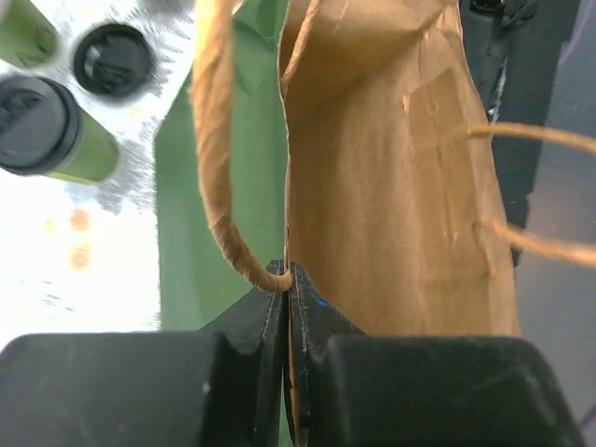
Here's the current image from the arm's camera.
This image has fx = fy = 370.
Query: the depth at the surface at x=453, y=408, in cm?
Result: roughly 3.0 cm
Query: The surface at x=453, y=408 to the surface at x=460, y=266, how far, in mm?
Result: roughly 189 mm
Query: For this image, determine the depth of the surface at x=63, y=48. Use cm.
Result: roughly 43.9 cm
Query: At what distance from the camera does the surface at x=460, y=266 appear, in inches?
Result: roughly 7.9 in
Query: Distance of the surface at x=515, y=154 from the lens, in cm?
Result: roughly 39.5 cm
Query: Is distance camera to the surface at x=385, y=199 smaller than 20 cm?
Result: no
